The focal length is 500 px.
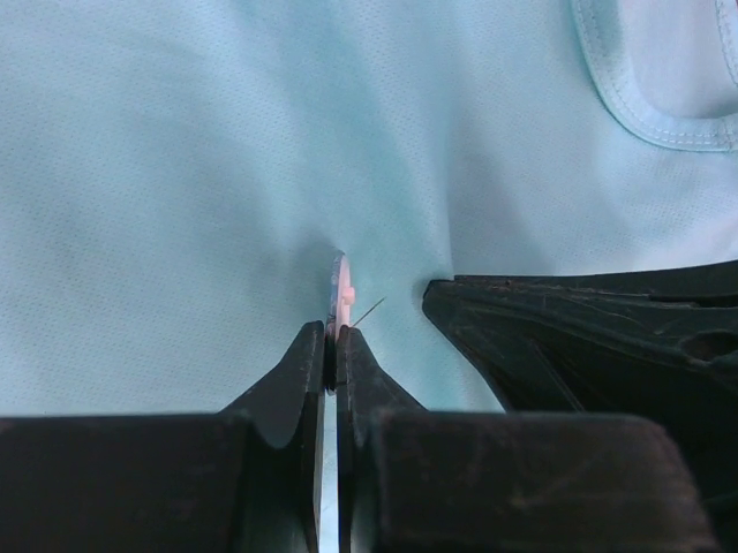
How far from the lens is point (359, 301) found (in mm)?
168

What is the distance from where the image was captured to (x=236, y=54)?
14.1cm

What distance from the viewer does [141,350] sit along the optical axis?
146 millimetres

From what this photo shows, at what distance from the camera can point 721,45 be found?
206 mm

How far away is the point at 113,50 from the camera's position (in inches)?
5.05

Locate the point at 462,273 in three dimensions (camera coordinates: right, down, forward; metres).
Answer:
(0.034, -0.001, 0.183)

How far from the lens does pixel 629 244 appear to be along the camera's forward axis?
20.7 cm

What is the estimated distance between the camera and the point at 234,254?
0.15m

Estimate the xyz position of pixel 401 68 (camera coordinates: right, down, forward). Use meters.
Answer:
(0.010, -0.067, 0.160)

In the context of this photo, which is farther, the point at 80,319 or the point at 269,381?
the point at 80,319

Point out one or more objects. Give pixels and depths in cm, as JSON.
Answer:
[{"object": "brooch", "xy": [340, 290], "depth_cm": 15.2}]

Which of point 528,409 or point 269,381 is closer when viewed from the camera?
point 269,381

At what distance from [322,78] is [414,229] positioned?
57 mm

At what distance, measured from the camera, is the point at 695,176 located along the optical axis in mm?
211

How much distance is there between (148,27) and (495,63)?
11.1 centimetres

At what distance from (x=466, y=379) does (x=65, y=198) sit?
147 millimetres

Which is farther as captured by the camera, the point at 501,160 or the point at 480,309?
the point at 501,160

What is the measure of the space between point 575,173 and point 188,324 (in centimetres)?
15.1
